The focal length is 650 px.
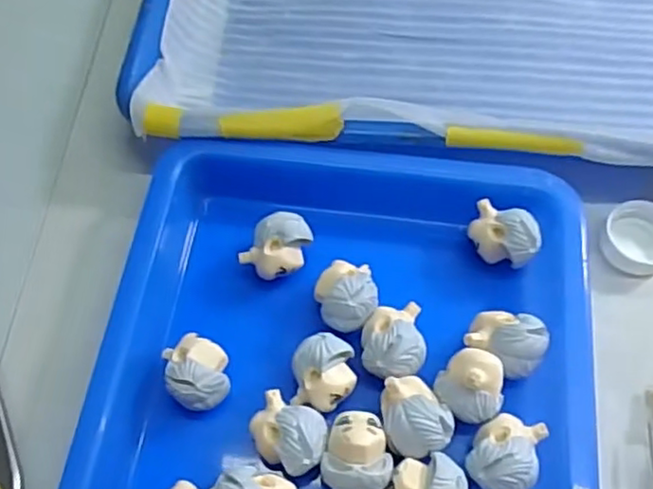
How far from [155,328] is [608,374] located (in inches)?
7.10

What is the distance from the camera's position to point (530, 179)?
10.65 inches

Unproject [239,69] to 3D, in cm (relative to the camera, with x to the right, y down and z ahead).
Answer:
(-4.4, -8.7, 33.2)

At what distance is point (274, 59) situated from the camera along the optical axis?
1.090ft

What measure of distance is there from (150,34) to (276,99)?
6.6cm

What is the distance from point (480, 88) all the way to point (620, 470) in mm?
180

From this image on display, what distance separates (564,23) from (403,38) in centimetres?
8.4

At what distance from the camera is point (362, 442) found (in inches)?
8.54

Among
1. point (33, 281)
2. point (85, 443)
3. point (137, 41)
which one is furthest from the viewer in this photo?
point (137, 41)

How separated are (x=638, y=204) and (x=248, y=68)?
0.190 meters

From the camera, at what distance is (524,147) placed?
27.6cm

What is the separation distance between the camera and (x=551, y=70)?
1.089 feet

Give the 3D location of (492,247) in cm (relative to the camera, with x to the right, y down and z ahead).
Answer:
(6.6, 0.2, 26.5)

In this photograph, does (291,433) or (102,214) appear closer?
(291,433)

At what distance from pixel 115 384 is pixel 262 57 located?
0.183m

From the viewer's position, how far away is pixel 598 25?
1.146 feet

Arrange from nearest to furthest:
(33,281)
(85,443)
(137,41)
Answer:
(85,443) < (33,281) < (137,41)

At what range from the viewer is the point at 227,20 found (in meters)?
0.352

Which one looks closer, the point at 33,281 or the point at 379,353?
the point at 379,353

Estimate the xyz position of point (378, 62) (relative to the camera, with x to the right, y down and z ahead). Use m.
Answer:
(0.025, -0.089, 0.330)

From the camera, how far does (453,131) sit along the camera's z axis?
0.276 metres

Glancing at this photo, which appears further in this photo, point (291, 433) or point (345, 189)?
point (345, 189)

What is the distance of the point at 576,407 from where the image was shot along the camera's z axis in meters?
0.226
